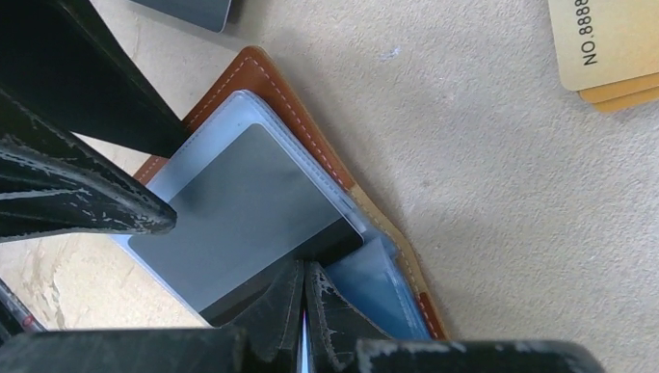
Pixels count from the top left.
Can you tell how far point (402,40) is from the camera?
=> 13.7 centimeters
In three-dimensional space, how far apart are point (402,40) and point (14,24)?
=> 11.0 centimeters
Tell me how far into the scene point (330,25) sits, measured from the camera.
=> 14.9 centimeters
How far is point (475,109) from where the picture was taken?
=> 12.8 centimeters
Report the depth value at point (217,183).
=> 14.1 centimeters
